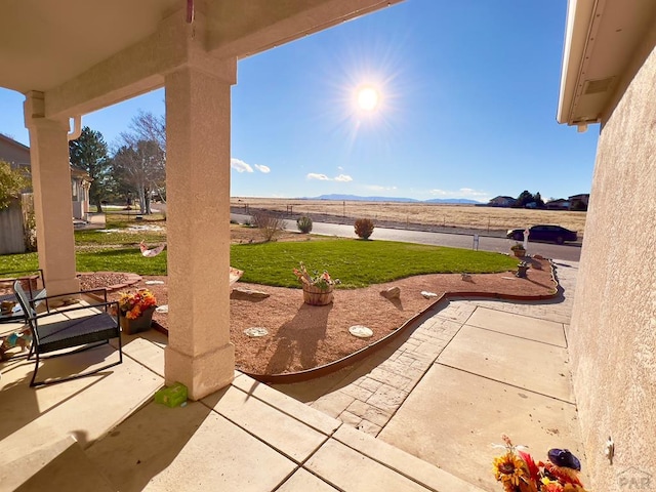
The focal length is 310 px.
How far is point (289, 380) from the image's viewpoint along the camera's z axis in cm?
357

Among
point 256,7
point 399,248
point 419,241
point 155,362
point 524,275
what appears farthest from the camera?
point 419,241

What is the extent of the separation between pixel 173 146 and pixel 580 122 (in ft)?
17.7

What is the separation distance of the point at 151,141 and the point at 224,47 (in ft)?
91.2

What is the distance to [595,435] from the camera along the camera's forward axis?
7.75 ft

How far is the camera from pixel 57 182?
4.77 meters

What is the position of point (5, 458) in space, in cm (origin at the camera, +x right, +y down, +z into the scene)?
(-218, 144, 211)

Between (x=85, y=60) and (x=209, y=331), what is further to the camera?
(x=85, y=60)

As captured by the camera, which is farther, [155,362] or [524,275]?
[524,275]

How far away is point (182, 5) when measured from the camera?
2.41 meters

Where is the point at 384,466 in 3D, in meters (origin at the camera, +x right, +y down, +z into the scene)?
(0.40, 1.53, 2.17)

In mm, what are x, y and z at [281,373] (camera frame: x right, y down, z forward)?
(-542, 1484, 3641)

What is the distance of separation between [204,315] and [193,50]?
2.15 metres

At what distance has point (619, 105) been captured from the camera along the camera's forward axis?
3020 millimetres

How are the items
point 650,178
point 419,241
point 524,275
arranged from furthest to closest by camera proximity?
point 419,241, point 524,275, point 650,178

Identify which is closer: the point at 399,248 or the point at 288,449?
the point at 288,449

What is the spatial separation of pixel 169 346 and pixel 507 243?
2068 centimetres

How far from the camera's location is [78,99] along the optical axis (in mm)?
3867

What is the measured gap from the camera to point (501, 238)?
73.2ft

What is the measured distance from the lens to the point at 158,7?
2.45 m

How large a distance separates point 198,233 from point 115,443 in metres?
1.65

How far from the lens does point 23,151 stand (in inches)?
717

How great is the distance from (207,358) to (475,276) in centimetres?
839
